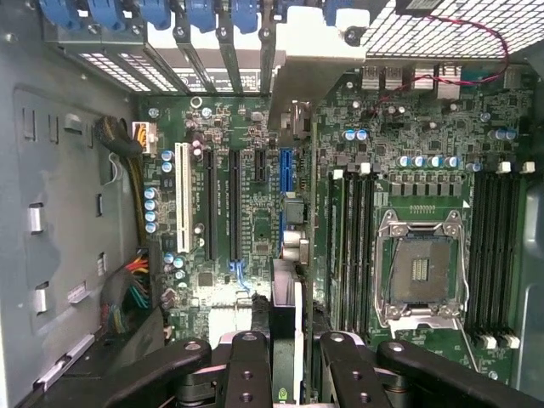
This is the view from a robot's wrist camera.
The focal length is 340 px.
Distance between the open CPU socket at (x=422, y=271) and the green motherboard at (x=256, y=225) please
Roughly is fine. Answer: 147 millimetres.
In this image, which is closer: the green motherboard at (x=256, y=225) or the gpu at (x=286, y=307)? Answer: The gpu.
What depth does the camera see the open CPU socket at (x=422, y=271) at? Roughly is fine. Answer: 285 millimetres.
